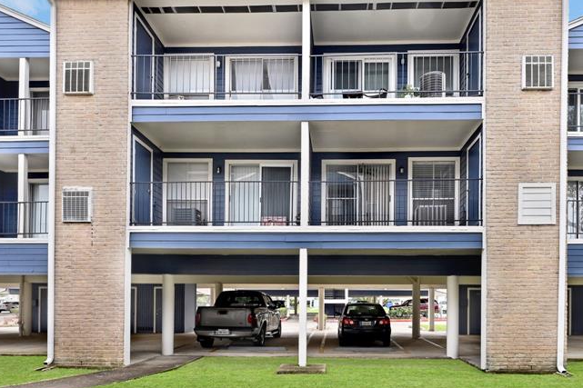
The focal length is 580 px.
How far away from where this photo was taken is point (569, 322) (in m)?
20.5

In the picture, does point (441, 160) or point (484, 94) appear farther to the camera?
point (441, 160)

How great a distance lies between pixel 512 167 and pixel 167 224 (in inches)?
370

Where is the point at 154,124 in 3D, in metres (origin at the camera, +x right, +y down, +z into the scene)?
(-3.42, -1.73, 14.79)

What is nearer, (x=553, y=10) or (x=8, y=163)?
(x=553, y=10)

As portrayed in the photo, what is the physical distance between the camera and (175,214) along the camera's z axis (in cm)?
1691

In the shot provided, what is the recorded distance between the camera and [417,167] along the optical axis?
55.0 ft

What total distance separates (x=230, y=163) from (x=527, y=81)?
8.48 m

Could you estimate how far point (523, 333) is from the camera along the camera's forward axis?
12819 mm

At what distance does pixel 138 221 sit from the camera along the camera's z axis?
592 inches

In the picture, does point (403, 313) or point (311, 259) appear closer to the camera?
point (311, 259)

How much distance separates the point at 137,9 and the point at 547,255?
38.0 ft

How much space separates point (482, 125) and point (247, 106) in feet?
18.5

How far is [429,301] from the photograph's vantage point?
83.3 ft

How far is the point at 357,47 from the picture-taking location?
17.0m

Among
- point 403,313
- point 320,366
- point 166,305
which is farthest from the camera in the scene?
point 403,313

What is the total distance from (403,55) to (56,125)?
31.1 ft

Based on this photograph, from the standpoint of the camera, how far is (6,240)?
15.6 metres

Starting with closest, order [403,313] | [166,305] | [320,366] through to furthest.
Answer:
[320,366] → [166,305] → [403,313]

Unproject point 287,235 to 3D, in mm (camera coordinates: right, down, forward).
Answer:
(-75, 1006, 13952)

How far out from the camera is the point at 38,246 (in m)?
15.5

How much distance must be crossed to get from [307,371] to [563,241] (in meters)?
6.47

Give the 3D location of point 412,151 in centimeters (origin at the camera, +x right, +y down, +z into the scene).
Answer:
(351, -123, 1667)
